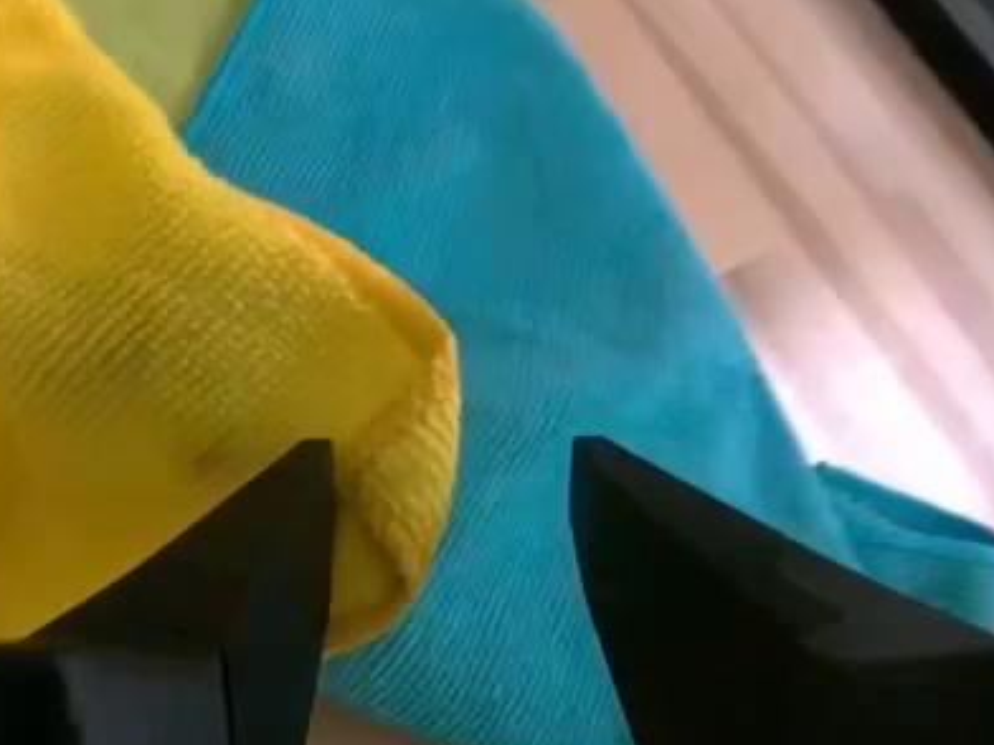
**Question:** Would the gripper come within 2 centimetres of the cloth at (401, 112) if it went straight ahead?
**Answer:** no

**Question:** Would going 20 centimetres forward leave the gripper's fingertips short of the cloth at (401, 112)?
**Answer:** no

